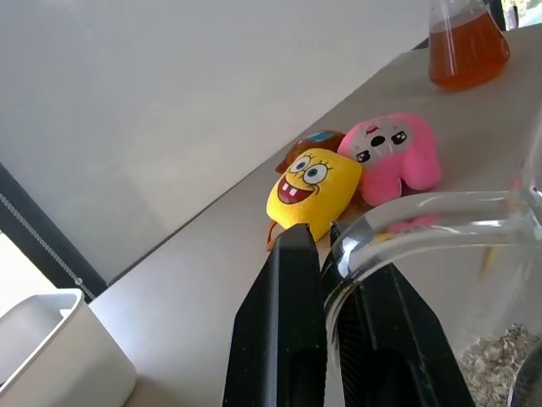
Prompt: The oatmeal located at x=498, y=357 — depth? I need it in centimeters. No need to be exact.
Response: Approximately 18 centimeters.

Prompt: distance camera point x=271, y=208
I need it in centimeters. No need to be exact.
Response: Approximately 38 centimeters.

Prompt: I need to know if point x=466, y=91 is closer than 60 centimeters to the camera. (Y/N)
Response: Y

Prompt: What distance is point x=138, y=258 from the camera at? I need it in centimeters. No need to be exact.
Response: 63 centimeters.

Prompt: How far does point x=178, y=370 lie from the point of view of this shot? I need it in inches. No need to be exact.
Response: Roughly 12 inches from the viewpoint.

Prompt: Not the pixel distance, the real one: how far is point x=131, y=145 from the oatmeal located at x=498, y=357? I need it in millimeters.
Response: Approximately 582 millimeters.

